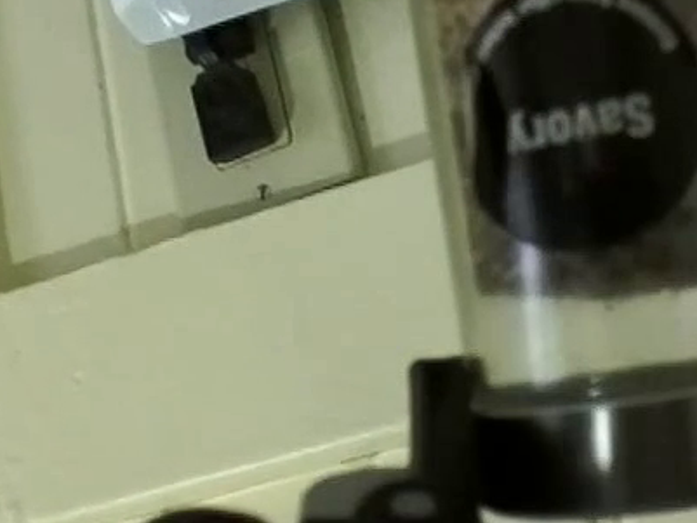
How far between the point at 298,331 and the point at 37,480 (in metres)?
0.12

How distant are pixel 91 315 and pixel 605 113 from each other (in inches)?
15.54

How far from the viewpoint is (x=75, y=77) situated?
56.9 centimetres

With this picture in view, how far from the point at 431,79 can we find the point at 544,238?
0.088 ft

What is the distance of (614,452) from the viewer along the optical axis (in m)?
0.14

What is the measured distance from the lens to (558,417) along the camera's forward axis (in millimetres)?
143

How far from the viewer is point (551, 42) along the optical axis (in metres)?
0.14

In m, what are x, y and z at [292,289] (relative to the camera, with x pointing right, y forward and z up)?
(-0.021, 0.488, -0.011)

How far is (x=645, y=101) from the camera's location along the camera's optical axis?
0.14 m

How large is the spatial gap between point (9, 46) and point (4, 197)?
7.2cm

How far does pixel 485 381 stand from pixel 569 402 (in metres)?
0.01

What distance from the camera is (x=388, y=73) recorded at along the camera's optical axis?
51.8 centimetres

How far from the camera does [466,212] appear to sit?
0.506ft

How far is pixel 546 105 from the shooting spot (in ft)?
0.48

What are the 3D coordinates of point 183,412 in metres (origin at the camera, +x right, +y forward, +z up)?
(-0.063, 0.488, -0.058)

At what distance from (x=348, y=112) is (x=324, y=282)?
7.6 centimetres

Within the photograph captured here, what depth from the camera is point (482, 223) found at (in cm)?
15.2

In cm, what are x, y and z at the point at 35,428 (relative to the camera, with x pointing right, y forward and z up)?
(-12.3, 50.8, -6.6)
